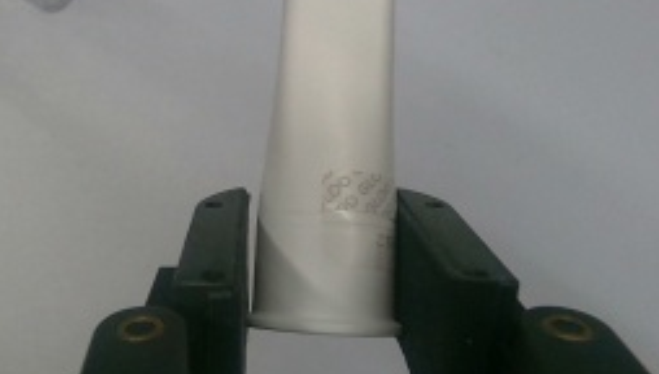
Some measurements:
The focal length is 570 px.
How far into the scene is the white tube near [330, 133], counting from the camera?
8.1 cm
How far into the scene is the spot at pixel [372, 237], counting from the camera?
8.8 cm
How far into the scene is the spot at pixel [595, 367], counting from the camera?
6.6 cm
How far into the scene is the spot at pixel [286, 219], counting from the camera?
8.4 cm
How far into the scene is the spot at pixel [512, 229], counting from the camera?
22.6 cm
